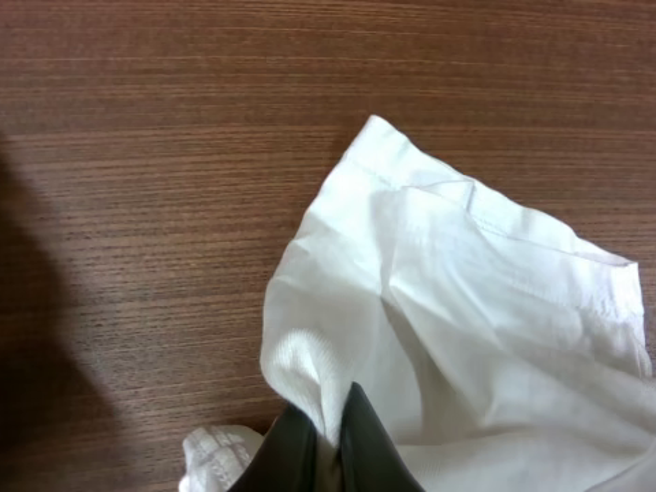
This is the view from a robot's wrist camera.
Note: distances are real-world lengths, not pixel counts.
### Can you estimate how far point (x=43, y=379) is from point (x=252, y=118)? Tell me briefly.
Close to 5.2 in.

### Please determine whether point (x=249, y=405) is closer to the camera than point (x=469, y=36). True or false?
True.

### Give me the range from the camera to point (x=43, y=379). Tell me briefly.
6.5 in, roughly.

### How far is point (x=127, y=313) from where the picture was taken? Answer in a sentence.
I'd say 6.8 in.

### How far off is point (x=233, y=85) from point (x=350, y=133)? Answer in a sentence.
The distance is about 2.2 in.

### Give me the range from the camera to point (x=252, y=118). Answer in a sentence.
Its depth is about 7.7 in.

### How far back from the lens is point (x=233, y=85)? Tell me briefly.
7.8 in.

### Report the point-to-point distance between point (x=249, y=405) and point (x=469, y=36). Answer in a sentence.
I'd say 7.9 in.

